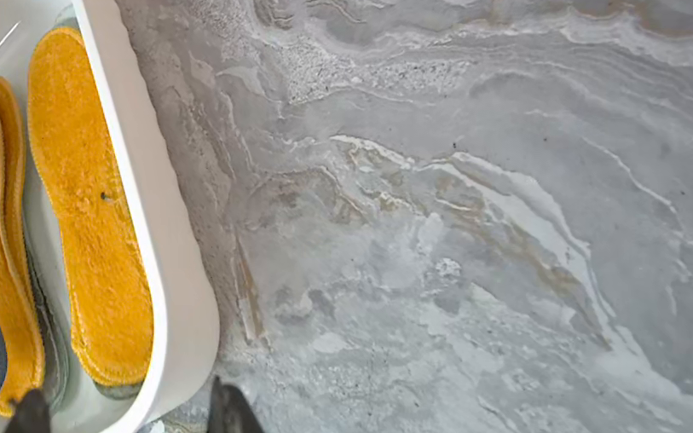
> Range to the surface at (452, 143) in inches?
11.4
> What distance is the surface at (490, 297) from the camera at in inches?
11.0
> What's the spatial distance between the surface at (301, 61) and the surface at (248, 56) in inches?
1.4
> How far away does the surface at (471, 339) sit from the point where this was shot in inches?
11.1
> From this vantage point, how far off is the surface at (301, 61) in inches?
12.7
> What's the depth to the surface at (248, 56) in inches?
13.3
